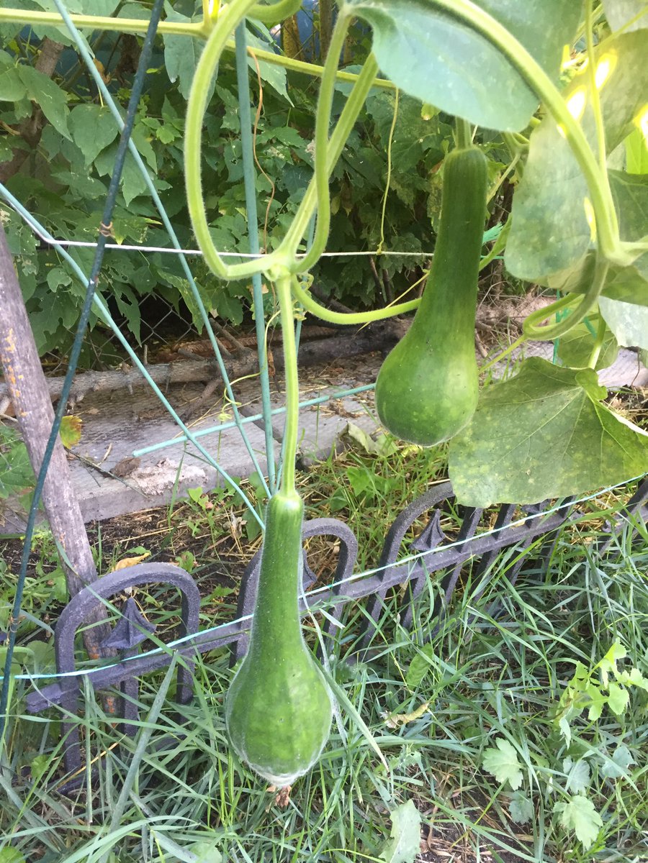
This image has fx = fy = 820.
What depth would a depth sensor at the camera report for the hanging green gourd near [276, 637]? No need to be exact. Tell me briefly. The camera is 29 inches from the hanging green gourd near [276, 637].
Next: overall length of the hanging green gourd near [276, 637]. No need to be exact. Tell me briefly. around 18 inches
Would you say the gourd neck near [279, 578] is wider than 0.7 inches? Yes.
